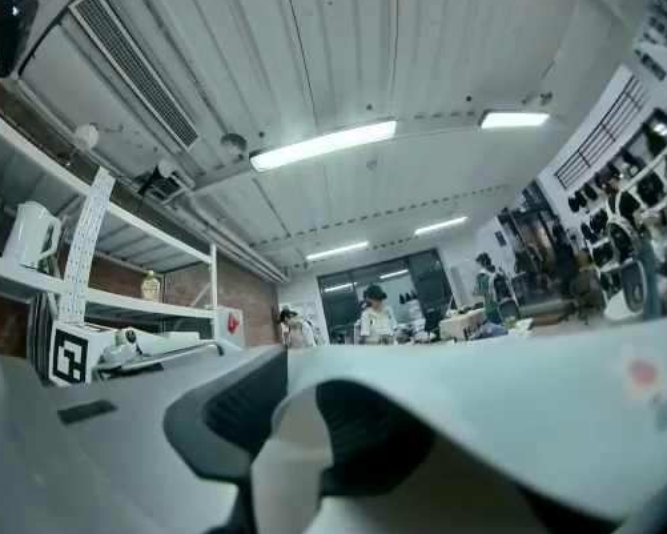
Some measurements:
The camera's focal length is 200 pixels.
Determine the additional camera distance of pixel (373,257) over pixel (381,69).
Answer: Around 374cm deeper.
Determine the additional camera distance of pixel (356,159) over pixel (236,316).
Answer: Around 44cm deeper.
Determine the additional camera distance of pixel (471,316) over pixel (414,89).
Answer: Around 198cm deeper.
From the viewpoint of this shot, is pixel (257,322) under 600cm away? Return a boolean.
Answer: true
